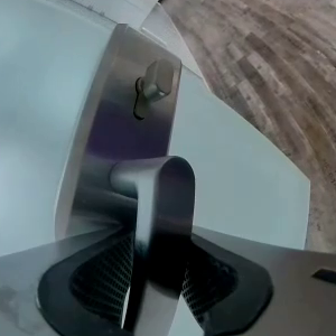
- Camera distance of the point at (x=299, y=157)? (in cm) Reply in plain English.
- The point at (x=299, y=157) is at a depth of 83.4 centimetres.
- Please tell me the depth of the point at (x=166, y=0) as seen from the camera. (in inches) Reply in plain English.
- The camera sees the point at (x=166, y=0) at a depth of 107.2 inches.
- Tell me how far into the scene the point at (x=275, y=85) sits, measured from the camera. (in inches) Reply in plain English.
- The point at (x=275, y=85) lies at roughly 38.3 inches from the camera.
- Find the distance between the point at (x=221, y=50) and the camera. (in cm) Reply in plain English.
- The point at (x=221, y=50) sits 139.0 centimetres from the camera.
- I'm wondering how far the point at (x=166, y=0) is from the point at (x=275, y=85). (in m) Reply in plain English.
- The direct distance between the point at (x=275, y=85) and the point at (x=166, y=0) works out to 3.710 metres.
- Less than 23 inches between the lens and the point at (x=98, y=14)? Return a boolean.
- false
